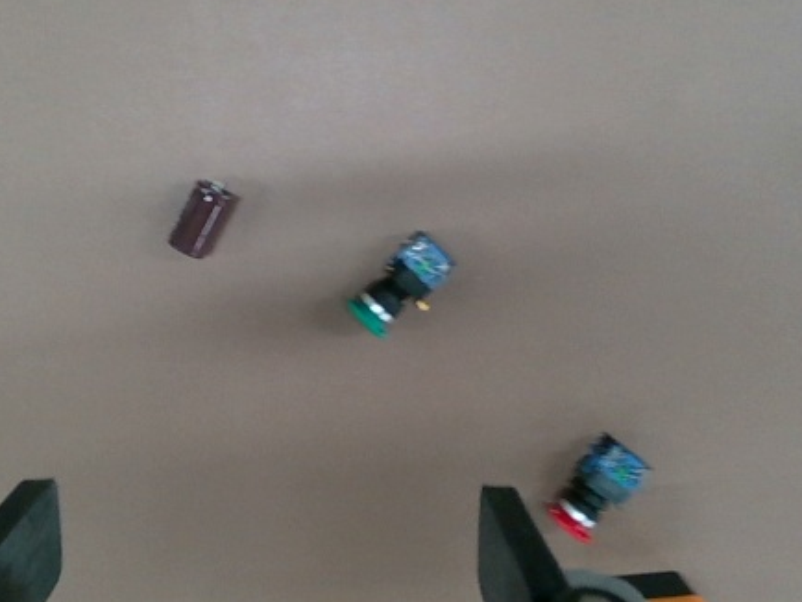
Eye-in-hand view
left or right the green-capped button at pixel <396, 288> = right
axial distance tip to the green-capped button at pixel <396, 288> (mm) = 354
